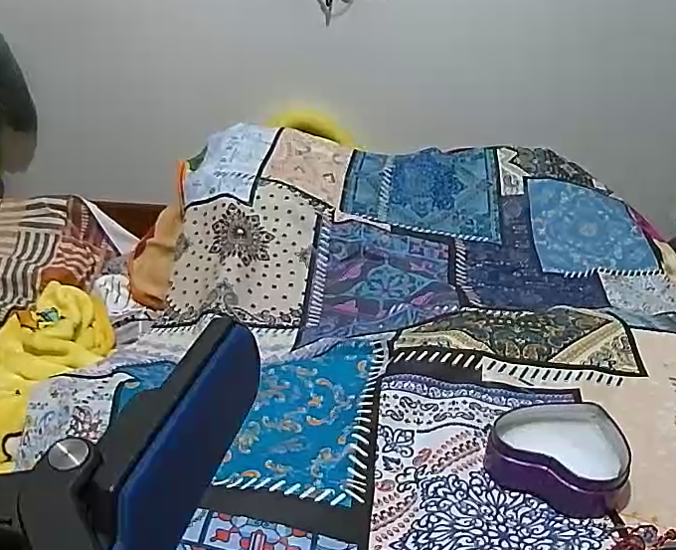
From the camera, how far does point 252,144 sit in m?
0.997

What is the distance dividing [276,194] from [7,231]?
2.206 feet

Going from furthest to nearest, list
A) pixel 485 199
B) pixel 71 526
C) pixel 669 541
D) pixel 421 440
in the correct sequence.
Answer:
pixel 485 199
pixel 421 440
pixel 669 541
pixel 71 526

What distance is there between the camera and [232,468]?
16.69 inches

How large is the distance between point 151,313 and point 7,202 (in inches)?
25.12

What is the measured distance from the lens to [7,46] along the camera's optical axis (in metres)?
1.549

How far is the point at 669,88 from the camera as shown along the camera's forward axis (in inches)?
62.35

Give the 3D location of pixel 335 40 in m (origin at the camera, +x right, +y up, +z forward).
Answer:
(-0.024, 0.636, 1.602)

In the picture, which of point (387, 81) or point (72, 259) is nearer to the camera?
point (72, 259)

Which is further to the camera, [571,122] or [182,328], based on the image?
[571,122]

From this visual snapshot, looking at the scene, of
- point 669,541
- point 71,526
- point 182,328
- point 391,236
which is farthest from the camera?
point 391,236

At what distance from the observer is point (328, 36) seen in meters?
1.597

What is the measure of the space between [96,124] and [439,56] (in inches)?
42.00

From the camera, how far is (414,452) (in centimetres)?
44.9

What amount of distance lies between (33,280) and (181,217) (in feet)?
1.150

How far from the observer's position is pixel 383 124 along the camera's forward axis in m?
1.706

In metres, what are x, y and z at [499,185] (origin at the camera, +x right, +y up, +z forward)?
(0.269, 0.149, 0.987)

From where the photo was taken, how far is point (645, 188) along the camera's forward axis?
174.4cm

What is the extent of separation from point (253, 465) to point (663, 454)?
308 millimetres

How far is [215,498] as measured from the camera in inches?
15.11

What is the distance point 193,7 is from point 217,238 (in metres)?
1.031

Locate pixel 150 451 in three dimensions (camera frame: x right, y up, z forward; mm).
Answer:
(-28, -25, 82)
